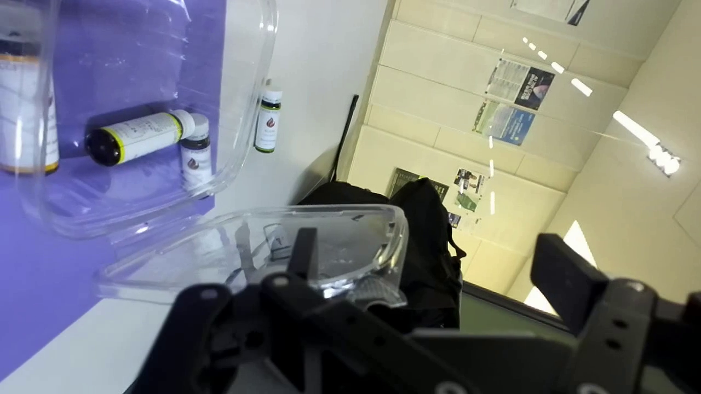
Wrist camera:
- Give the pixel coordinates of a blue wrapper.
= Not in frame
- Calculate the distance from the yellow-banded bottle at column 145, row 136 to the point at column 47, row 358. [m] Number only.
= 0.18
